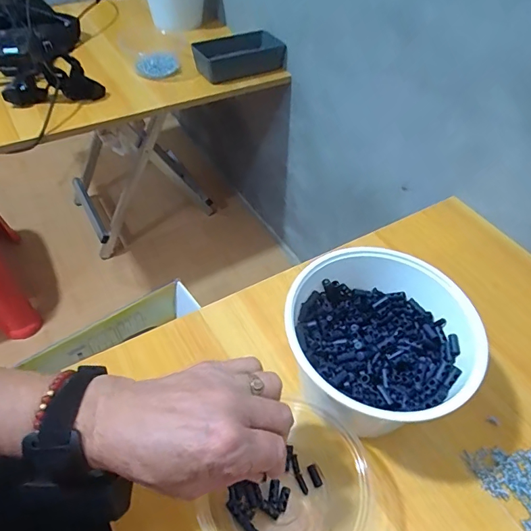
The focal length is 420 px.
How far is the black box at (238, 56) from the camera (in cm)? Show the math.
Edge pixels: (195, 65), (286, 47)
True size: about 19.5 cm
Size in the image = sqrt((286 - 195)^2 + (65 - 47)^2) = 93 px
Depth = focal length * true size / size in the image = 420 * 19.5 / 93 = 88.1 cm
